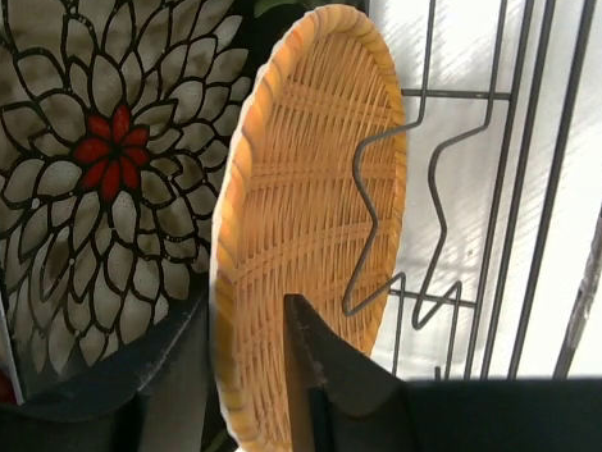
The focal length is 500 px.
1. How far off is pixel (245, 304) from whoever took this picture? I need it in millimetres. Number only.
148
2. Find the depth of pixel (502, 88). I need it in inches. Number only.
10.0
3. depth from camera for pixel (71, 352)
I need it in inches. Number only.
5.8
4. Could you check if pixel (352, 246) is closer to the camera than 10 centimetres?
No
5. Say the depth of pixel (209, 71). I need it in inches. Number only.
6.9
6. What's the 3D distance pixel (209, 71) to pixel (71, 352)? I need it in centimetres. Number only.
10.4
